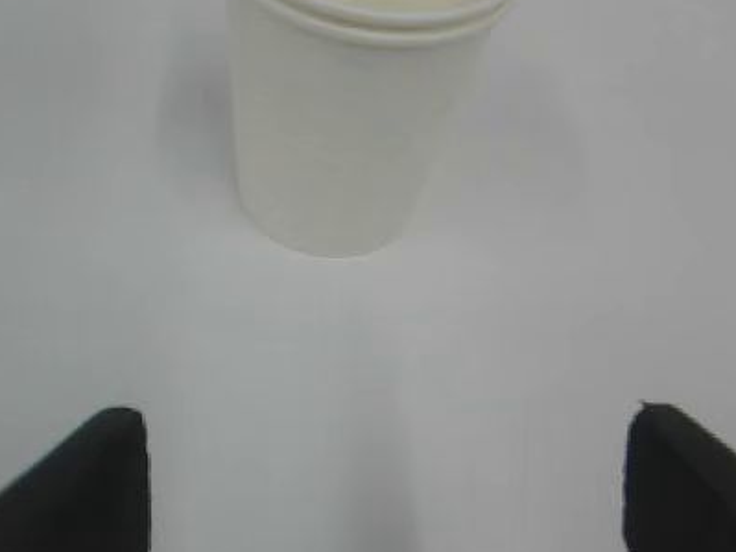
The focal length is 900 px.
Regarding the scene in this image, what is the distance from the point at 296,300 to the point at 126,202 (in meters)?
0.06

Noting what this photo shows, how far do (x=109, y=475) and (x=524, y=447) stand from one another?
145 mm

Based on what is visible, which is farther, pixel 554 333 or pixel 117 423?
pixel 554 333

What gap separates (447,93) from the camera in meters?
0.22

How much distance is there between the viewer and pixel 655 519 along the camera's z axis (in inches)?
4.12

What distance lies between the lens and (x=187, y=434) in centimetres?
21.6

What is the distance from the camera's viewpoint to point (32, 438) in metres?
0.21

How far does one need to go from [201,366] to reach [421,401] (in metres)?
0.06

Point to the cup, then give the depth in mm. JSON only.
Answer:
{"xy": [358, 52], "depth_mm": 195}

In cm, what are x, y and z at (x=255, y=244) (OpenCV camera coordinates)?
(-3.2, -0.9, 25.8)

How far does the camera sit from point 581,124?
0.32 meters

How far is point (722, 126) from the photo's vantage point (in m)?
0.33

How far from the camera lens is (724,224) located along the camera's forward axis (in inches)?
11.67

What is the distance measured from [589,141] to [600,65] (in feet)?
0.16

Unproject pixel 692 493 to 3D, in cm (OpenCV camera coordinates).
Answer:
(3.4, 2.3, 9.6)

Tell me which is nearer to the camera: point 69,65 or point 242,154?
point 242,154

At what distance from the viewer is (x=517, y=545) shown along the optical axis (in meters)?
0.21

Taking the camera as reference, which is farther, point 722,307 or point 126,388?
point 722,307
